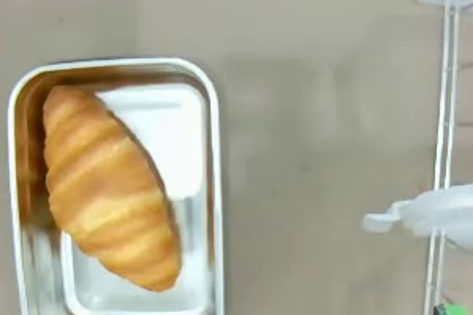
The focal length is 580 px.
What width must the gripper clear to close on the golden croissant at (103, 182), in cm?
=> 6.9 cm.
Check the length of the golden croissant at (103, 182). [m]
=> 0.132 m.
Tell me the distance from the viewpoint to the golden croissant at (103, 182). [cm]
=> 33.5 cm.
